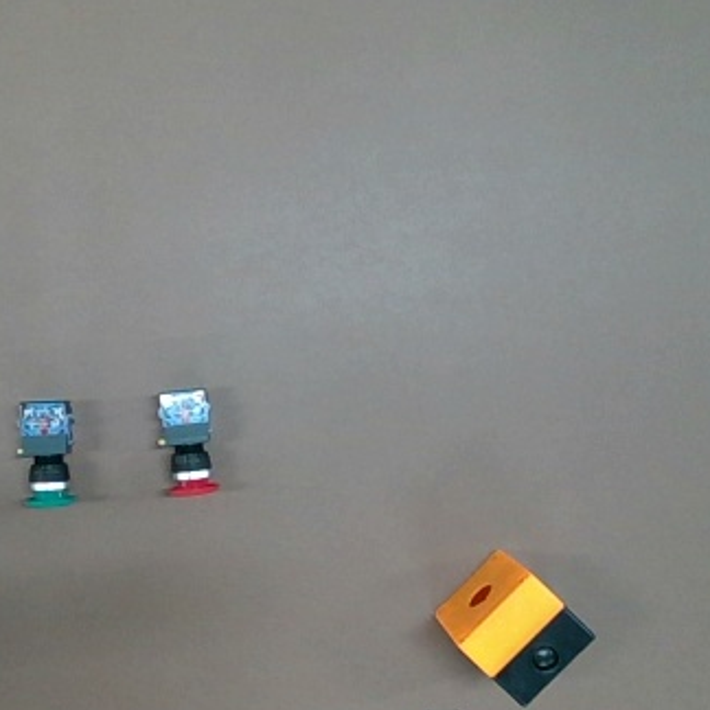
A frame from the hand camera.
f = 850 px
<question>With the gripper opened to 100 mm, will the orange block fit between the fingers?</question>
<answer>yes</answer>
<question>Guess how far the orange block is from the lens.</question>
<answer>580 mm</answer>
